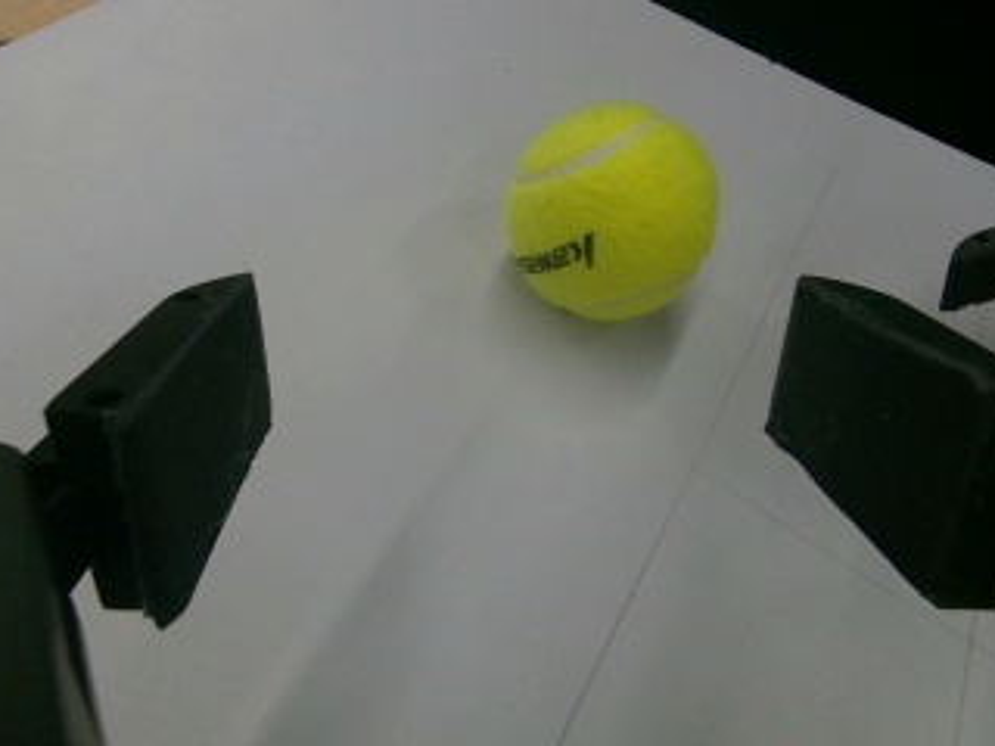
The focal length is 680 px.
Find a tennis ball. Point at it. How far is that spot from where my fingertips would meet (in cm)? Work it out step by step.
Where the fingertips would meet: at (507, 343), depth ≈ 10.8 cm
Tennis ball: at (614, 188), depth ≈ 18.7 cm
Ahead = object depth − fingertip depth = 18.7 − 10.8 = 7.9 cm
Right of the fingertips ≈ 3.3 cm
Down from the fingertips ≈ -4.7 cm
Straight-line distance = √(ahead² + right² + down²) = √(7.9² + 3.3² + (-4.7)²) = 9.8 cm
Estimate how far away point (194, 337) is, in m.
0.083
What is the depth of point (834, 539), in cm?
20.7
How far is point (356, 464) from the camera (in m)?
0.192
